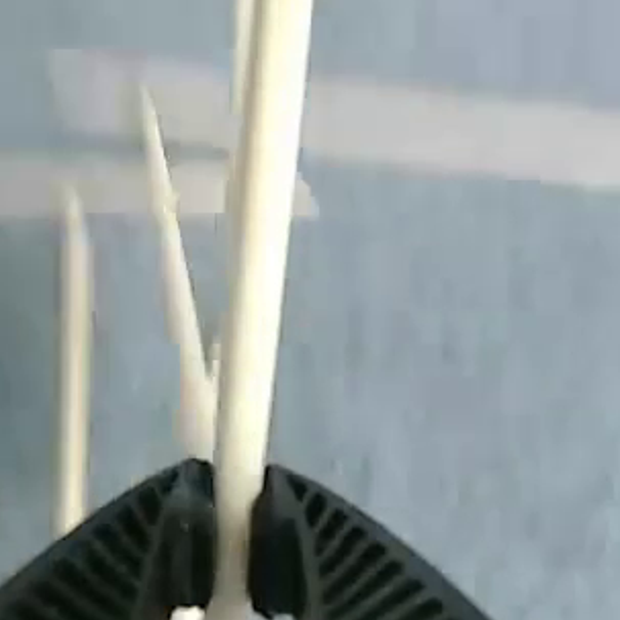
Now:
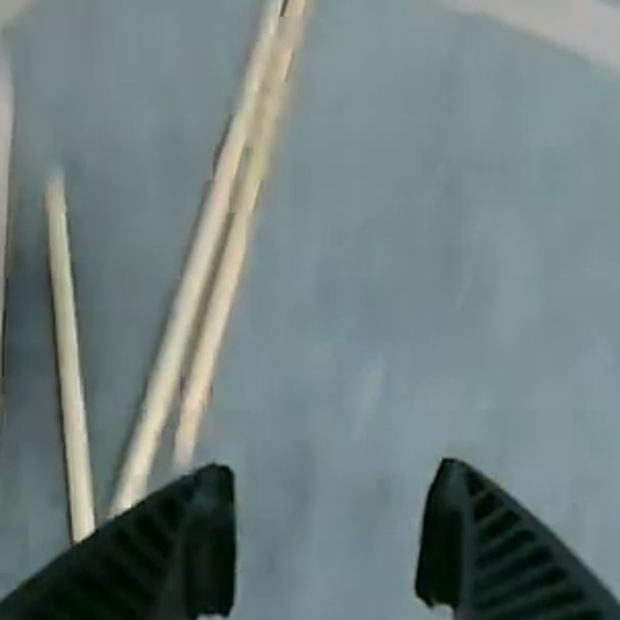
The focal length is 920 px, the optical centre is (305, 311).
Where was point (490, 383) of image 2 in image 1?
hidden
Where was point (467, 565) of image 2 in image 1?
on the gripper
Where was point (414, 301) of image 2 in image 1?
hidden
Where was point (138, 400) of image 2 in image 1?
out of view
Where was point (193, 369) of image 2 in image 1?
out of view
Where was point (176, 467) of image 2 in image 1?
out of view
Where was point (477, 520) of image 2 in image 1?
on the gripper
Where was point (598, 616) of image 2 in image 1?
on the gripper
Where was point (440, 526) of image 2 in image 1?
on the gripper
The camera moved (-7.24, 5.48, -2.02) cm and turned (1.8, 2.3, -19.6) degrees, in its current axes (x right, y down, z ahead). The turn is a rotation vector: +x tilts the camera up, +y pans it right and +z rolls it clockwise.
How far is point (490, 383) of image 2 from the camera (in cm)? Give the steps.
Match in image 1: hidden, so can't triangulate
Depth ≈ 27.3 cm
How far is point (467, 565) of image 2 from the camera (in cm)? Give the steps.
Match in image 1: it moves with the camera, so can't triangulate
Depth ≈ 10.4 cm
